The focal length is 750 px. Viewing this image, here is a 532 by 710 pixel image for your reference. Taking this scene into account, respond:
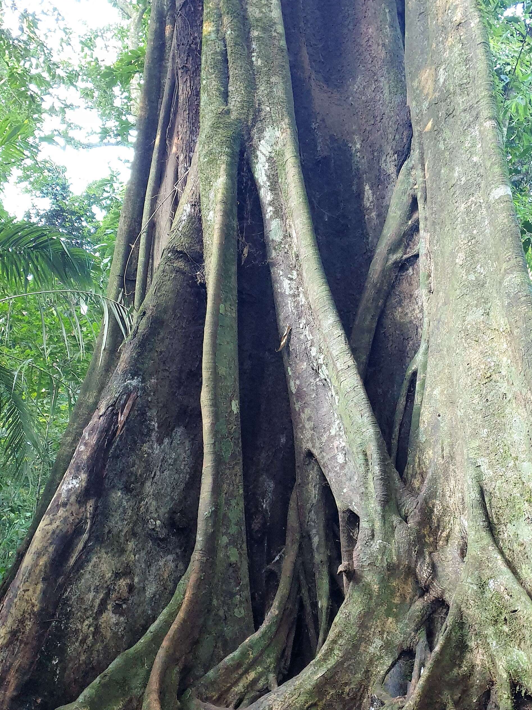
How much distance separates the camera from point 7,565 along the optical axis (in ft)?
22.7

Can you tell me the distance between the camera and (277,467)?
410 cm

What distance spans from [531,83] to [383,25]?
2875 mm

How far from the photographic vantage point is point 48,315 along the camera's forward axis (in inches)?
329

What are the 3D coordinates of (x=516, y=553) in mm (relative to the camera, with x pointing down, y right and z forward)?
(763, 962, 2840)

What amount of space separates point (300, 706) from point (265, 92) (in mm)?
3456

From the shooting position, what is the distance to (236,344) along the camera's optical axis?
401cm

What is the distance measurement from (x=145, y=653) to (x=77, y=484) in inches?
35.6

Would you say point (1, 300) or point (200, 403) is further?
point (1, 300)

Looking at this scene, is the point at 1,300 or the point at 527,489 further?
the point at 1,300

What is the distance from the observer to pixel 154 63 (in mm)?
5832

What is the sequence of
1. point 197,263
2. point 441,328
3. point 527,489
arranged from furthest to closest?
1. point 197,263
2. point 441,328
3. point 527,489

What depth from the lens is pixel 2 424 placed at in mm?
5948

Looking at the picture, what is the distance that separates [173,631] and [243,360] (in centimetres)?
160

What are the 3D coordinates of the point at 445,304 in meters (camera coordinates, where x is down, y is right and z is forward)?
(-0.25, 0.88, 3.67)

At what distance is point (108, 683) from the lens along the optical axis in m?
3.23

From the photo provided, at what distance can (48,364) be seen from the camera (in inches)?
245

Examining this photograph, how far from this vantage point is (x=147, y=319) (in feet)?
13.7

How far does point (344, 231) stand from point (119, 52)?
1254 centimetres

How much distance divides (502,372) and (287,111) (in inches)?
88.7

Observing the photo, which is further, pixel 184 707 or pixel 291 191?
pixel 291 191

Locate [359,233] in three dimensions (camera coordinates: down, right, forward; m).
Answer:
(-0.76, 0.59, 4.74)

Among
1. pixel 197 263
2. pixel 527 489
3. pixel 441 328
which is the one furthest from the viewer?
pixel 197 263
